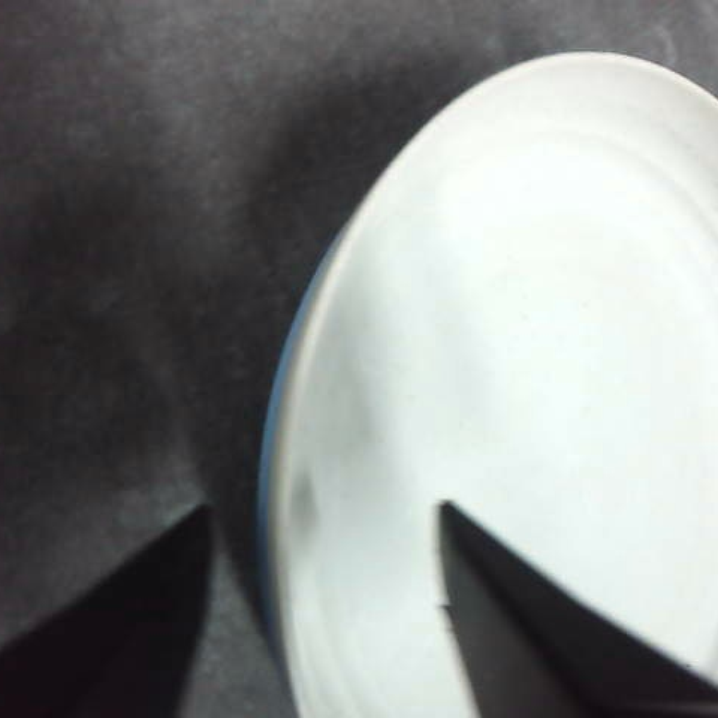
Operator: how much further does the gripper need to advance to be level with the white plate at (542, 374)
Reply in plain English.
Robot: Counting only the direction the gripper points, the white plate at (542, 374) is ahead of the jaw tips by 2.7 inches.
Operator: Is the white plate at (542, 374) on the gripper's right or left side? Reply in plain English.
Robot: The side of the gripper that the white plate at (542, 374) is on is the right.
